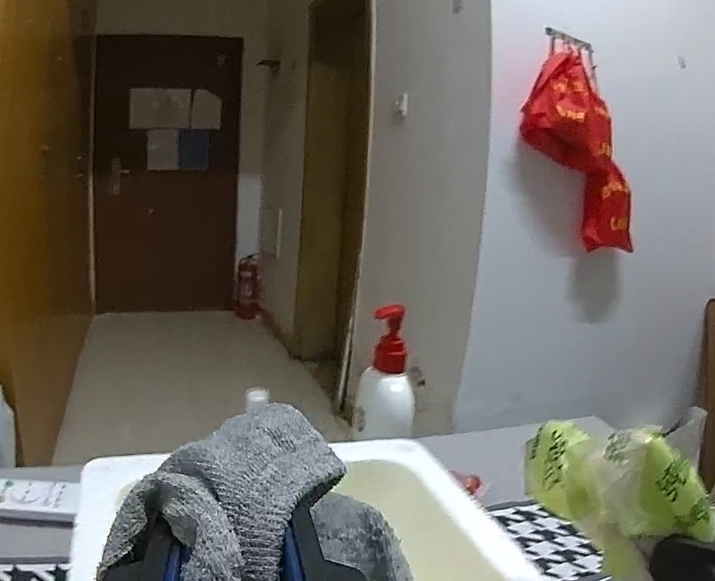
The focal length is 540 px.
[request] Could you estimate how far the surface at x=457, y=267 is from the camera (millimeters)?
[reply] approx. 1634 mm
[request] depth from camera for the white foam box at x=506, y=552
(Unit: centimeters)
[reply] approx. 19.6 cm
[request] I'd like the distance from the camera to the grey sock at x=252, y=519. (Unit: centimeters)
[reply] approx. 10.0 cm
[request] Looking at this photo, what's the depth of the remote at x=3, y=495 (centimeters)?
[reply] approx. 38.0 cm
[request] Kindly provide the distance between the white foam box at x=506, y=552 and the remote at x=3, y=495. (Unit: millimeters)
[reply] approx. 427 mm
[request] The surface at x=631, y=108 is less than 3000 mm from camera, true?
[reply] yes
